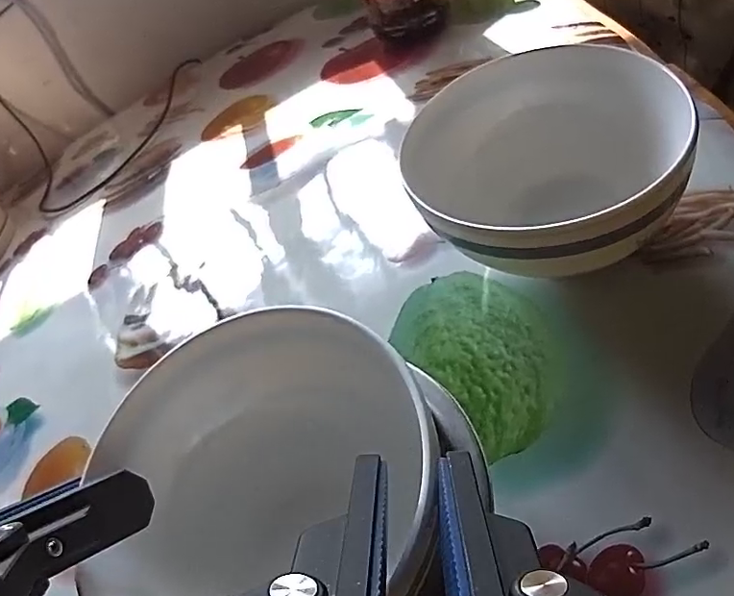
Input: What's the z-distance of the spot at pixel (159,443) from the camera (centimeters)?
Output: 17.7
Input: Find the distance between the spot at pixel (584,148) and the camera. Report lengths in centimeters.
Output: 22.8
Input: What's the range from the camera to the spot at pixel (96,259) (centimeters)?
Output: 41.5
